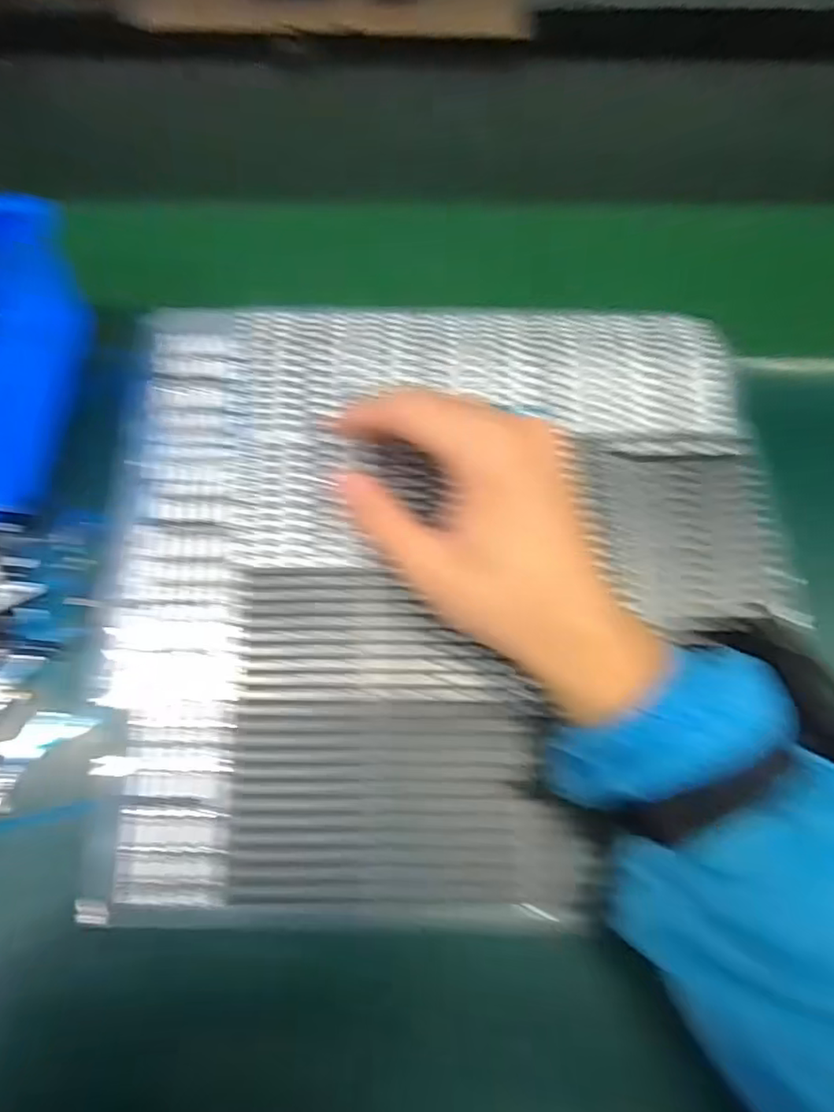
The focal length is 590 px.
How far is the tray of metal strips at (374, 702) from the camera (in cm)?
28.6
